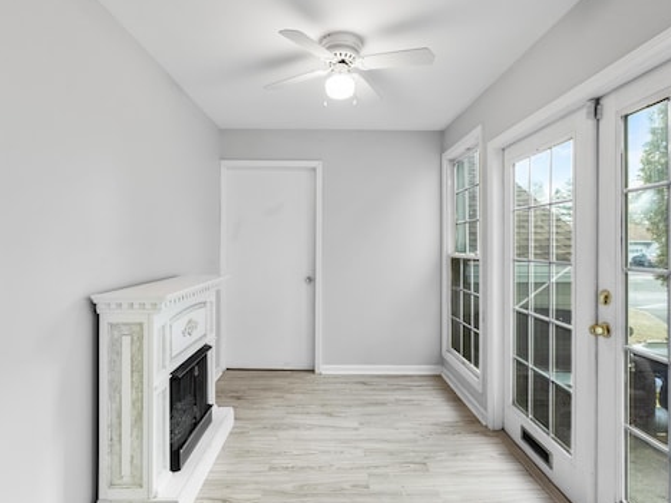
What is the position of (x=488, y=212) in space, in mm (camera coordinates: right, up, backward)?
(1076, 275, -3119)

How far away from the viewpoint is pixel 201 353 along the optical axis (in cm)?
273

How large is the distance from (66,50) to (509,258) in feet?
8.87

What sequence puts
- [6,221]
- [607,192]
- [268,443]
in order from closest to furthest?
[6,221] → [607,192] → [268,443]

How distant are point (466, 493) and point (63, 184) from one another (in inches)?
94.8

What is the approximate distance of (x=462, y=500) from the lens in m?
2.29

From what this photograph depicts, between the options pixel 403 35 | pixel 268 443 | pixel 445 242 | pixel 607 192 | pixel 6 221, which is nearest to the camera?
pixel 6 221

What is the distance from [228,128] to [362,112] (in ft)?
4.55

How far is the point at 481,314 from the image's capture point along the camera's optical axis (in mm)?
3377

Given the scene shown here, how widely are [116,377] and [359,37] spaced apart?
2070 mm

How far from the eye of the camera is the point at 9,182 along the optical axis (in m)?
1.49

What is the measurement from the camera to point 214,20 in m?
2.20

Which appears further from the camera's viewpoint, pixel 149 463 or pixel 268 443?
pixel 268 443

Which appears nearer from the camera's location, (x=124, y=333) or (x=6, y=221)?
(x=6, y=221)

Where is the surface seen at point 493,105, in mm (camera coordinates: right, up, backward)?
(1094, 1011, -3039)

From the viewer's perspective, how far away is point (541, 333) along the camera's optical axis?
2.61 metres

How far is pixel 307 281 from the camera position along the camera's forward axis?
14.6ft

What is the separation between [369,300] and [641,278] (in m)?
2.79

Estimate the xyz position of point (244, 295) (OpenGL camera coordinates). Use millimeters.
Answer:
(-904, -438, -4465)

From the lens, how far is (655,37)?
4.97ft

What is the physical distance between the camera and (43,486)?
5.58 ft

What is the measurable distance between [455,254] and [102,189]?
9.90 feet
